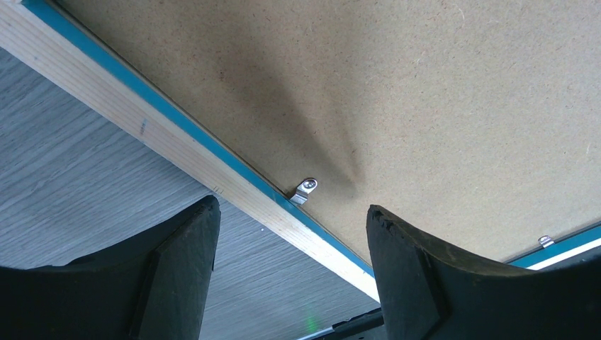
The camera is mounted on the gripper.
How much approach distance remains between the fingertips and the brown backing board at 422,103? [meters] 0.024 m
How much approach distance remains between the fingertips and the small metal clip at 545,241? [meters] 0.032 m
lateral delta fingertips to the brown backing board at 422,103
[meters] Right by 0.056 m
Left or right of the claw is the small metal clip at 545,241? Right
